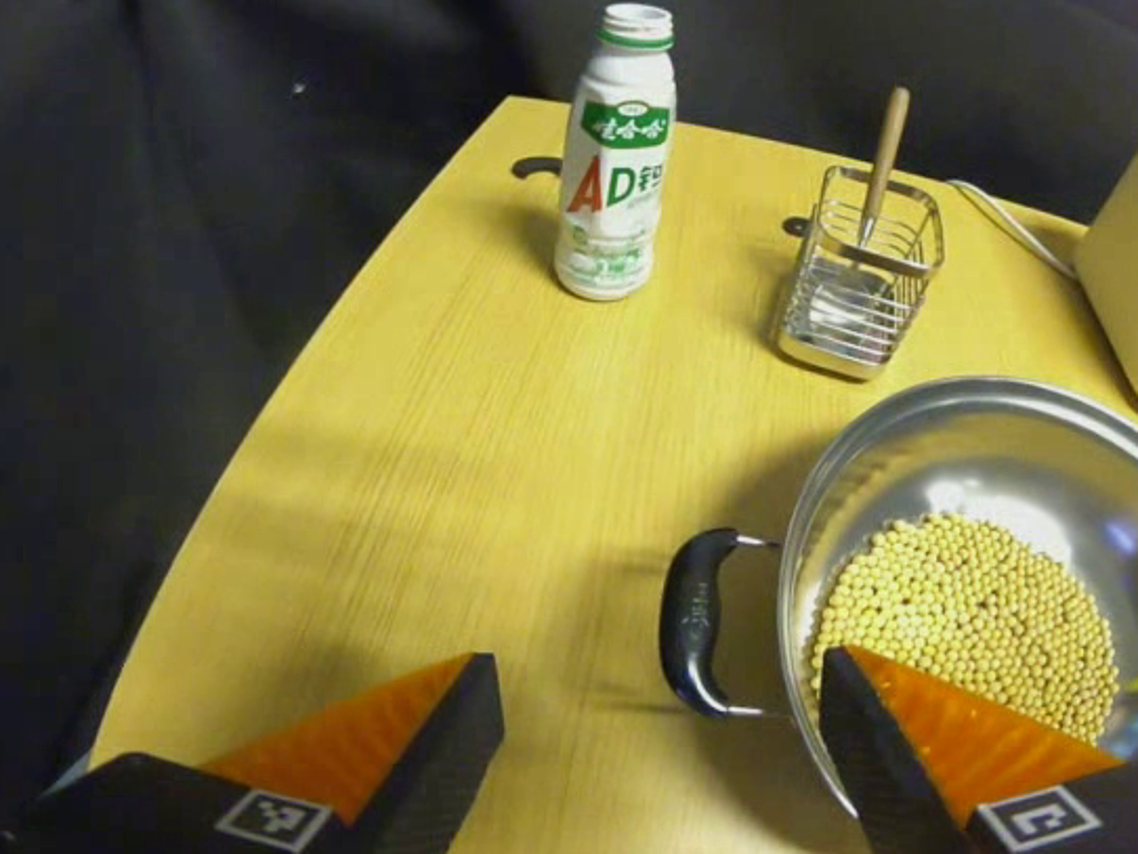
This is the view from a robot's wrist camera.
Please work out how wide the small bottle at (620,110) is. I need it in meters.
0.054
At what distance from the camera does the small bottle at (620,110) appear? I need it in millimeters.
319
